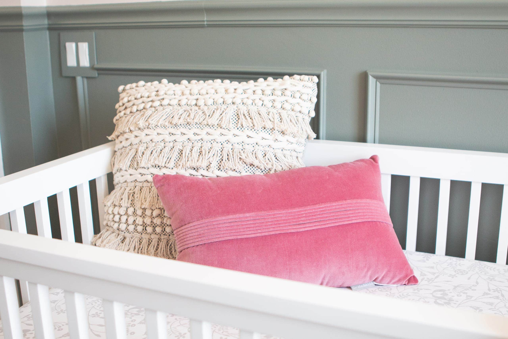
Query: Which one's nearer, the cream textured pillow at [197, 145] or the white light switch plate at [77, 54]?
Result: the cream textured pillow
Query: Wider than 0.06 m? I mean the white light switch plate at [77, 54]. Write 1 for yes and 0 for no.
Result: 1
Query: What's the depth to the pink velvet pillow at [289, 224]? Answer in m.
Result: approx. 1.32 m
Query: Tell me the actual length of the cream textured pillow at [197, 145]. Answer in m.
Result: approx. 0.61 m
